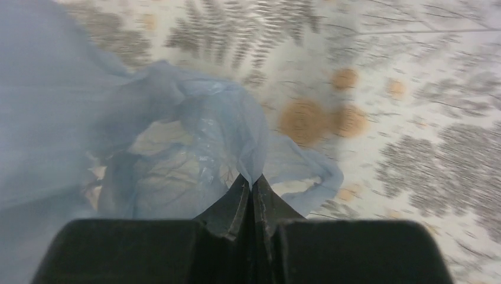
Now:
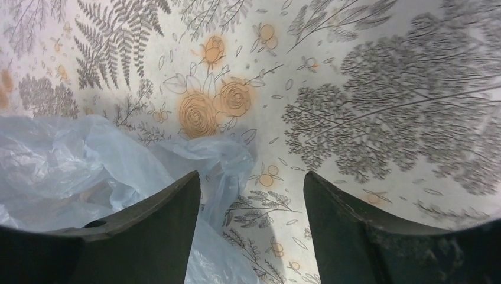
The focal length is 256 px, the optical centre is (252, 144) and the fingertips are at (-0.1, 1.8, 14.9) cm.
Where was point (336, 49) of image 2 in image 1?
[443, 120]
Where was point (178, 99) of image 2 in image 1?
[288, 101]
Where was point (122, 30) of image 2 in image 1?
[255, 21]
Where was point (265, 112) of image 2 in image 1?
[368, 142]
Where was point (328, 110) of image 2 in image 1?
[419, 158]
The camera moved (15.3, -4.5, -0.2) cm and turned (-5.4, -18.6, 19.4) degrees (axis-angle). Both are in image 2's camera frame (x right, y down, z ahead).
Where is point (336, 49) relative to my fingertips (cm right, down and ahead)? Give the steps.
Same point in image 1: (443, 120)
Lens distortion: small
With the camera's turn undone = (443, 120) rotated by (5.4, 18.6, -19.4) degrees = (594, -27)
Disparity in x = 594 - 336 = 258 px
Pixels from centre = 594 - 252 = 342 px
Depth = (focal length · move right - pixels from centre · move ahead) / disparity = (256 · 15.3 - 342 · (-0.2)) / 258 = (3916.8 - (-68.4)) / 258 = 3985.2 / 258 = 15.4 cm
Right of the camera = (x - centre x) · depth / focal length = (336 - 252) · 15.4 / 256 = 5.1 cm
Down from the camera = (y - centre y) · depth / focal length = (49 - 144) · 15.4 / 256 = -5.7 cm
Offset = (right, down, depth) - fingertips = (5.1, -5.7, 15.4) - (-0.1, 1.8, 14.9) = (5.2, -7.5, 0.5) cm
Would closing now pinch that exact spot? no
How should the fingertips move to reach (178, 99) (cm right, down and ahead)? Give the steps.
Same point in image 1: (288, 101)
Lens distortion: small
With the camera's turn undone = (288, 101) rotated by (5.4, 18.6, -19.4) degrees = (357, 45)
Disparity in x = 357 - 178 = 179 px
Pixels from centre = 357 - 252 = 105 px
Depth = (focal length · move right - pixels from centre · move ahead) / disparity = (256 · 15.3 - 105 · (-0.2)) / 179 = (3916.8 - (-21)) / 179 = 3937.8 / 179 = 22.0 cm
Right of the camera = (x - centre x) · depth / focal length = (178 - 252) · 22.0 / 256 = -6.4 cm
Down from the camera = (y - centre y) · depth / focal length = (99 - 144) · 22.0 / 256 = -3.9 cm
Offset = (right, down, depth) - fingertips = (-6.4, -3.9, 22.0) - (-0.1, 1.8, 14.9) = (-6.3, -5.7, 7.1) cm
Would closing now pinch that exact spot? no
